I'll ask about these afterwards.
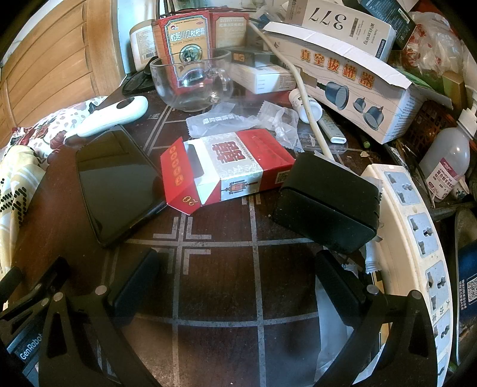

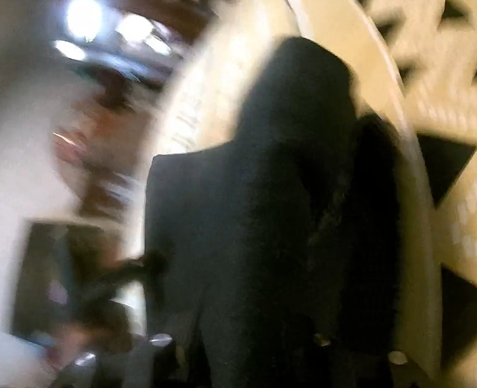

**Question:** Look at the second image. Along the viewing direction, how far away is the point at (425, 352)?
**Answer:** 86 mm

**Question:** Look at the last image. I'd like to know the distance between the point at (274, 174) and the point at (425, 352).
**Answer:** 121 mm

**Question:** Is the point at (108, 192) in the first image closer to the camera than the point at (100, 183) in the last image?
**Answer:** yes

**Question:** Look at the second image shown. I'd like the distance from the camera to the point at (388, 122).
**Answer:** 158 mm

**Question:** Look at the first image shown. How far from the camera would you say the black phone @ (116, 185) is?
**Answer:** 130 mm

